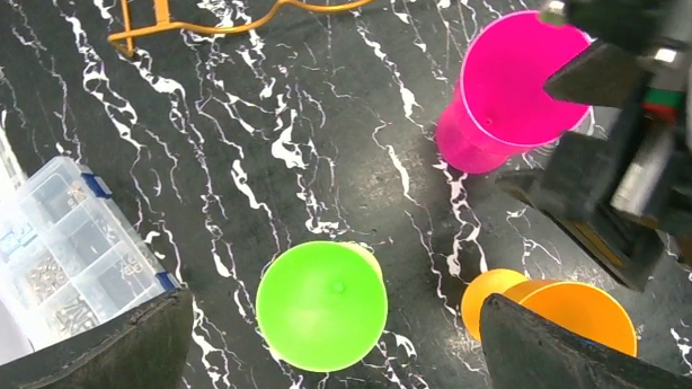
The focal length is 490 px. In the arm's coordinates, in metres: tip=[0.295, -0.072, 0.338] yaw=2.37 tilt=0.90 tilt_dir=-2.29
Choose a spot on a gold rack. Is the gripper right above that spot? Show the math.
Gold rack: pixel (166, 24)
Where the gripper would land: (353, 275)
Offset right in the image ≈ -0.171 m
Offset up in the image ≈ 0.217 m
Image right, in the arm's axes = (cos(yaw), sin(yaw)) = (cos(2.37), sin(2.37)) = (-0.717, 0.697)
Image up, in the arm's axes = (-sin(yaw), cos(yaw)) = (-0.697, -0.717)
Move = offset right * image right + offset up * image up = -0.171 * (-0.717, 0.697) + 0.217 * (-0.697, -0.717) = (-0.029, -0.275) m
Goal = tip + move = (0.295, -0.072) + (-0.029, -0.275) = (0.266, -0.347) m
Distance to move = sqrt((-0.029)^2 + (-0.275)^2) = 0.277 m
Lined up (within 0.02 m)? 0.277 >= 0.02, so no
